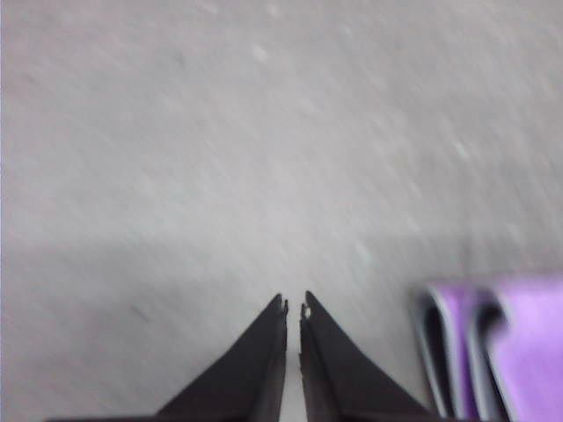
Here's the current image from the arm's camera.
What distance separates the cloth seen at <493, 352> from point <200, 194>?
They're about 22.0 centimetres apart.

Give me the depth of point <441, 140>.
The camera is 36.5 centimetres from point <441, 140>.

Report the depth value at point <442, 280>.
28.6 centimetres, roughly.

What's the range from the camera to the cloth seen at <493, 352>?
I'd say 23.1 centimetres.

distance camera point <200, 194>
I'd say 30.3 centimetres.

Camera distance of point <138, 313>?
Close to 25.0 centimetres.

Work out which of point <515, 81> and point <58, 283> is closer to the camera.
Point <58, 283> sits closer.

